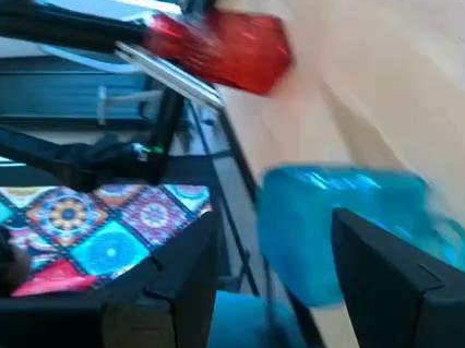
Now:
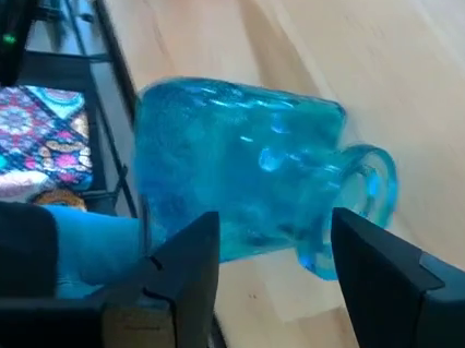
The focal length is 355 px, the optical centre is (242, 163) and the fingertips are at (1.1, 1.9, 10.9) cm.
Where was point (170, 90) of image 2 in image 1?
[282, 174]
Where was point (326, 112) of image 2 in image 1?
[407, 186]
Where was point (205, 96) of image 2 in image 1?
[308, 178]
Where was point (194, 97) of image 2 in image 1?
[300, 179]
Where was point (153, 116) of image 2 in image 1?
[269, 195]
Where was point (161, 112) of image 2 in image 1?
[274, 192]
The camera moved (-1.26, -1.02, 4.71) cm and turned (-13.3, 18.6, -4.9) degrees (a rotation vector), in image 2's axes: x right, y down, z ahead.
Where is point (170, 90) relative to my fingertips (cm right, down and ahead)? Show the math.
Same point in image 1: (282, 174)
Lens distortion: small
Without the rotation = (282, 174) rotated by (13.3, -18.6, 4.9) degrees = (167, 88)
Parallax in x = 167 - 170 = -3 px, too small to triangulate
Estimated depth ≈ 15.4 cm
Right of the camera = (x - centre x) * depth / focal length = (170 - 242) * 15.4 / 355 = -3.1 cm
Down from the camera = (y - centre y) * depth / focal length = (90 - 163) * 15.4 / 355 = -3.2 cm
Offset = (right, down, depth) - fingertips = (-3.1, -3.2, 15.4) - (1.1, 1.9, 10.9) = (-4.2, -5.1, 4.5) cm
Between the fingers? no
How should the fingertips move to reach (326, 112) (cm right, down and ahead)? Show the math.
Same point in image 1: (407, 186)
Lens distortion: small
Without the rotation = (407, 186) rotated by (13.3, -18.6, 4.9) degrees = (283, 112)
Parallax in x = 283 - 326 = -43 px
Pixels from centre = 283 - 242 = 41 px
Depth = (focal length * move right - pixels from centre * move ahead) / parallax = (355 * (-1.26) - 41 * 4.71) / (-43) = (-447.3 - 193.11) / (-43) = -640.41 / (-43) = 14.9 cm
Right of the camera = (x - centre x) * depth / focal length = (326 - 242) * 14.9 / 355 = 3.5 cm
Down from the camera = (y - centre y) * depth / focal length = (112 - 163) * 14.9 / 355 = -2.1 cm
Offset = (right, down, depth) - fingertips = (3.5, -2.1, 14.9) - (1.1, 1.9, 10.9) = (2.4, -4.0, 4.0) cm
Between the fingers? no
